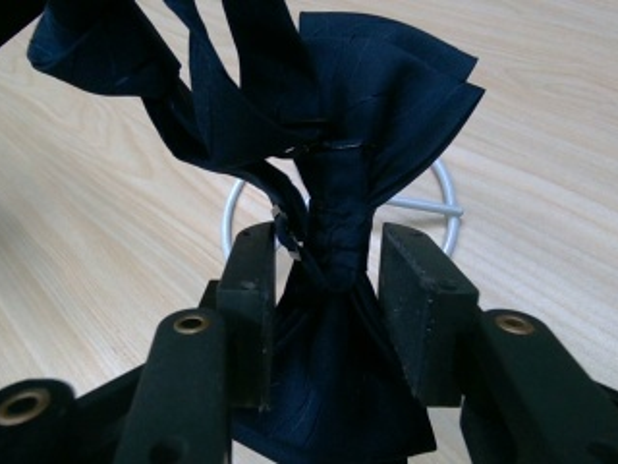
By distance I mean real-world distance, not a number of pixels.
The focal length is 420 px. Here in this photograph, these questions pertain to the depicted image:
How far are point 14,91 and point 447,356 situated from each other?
1.510ft

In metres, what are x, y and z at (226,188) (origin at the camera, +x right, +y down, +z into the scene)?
(-0.054, -0.029, 0.275)

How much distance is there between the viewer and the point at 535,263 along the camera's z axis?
21.2 cm

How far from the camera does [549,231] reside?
8.58 inches

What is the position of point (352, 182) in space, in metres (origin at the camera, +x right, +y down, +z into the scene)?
(0.010, -0.011, 0.095)

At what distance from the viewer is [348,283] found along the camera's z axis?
0.325ft

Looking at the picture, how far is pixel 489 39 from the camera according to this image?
0.285 m

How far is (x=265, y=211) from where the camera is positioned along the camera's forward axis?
10.24 inches

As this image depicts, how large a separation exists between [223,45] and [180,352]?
0.338 m

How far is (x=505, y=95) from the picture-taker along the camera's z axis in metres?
0.261

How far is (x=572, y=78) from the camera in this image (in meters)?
0.257

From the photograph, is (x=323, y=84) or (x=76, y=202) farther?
(x=76, y=202)

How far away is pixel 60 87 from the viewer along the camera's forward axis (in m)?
0.371

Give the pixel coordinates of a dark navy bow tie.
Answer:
[329,145]

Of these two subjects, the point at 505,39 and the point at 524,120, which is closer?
the point at 524,120

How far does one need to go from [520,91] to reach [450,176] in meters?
0.074

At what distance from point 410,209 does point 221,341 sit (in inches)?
7.46

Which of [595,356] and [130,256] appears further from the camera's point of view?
[130,256]
